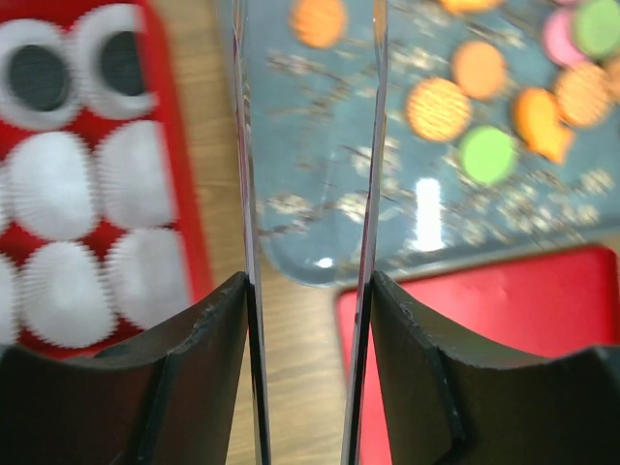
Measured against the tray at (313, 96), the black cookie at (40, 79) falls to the left in the image.
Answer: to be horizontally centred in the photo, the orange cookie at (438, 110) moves left.
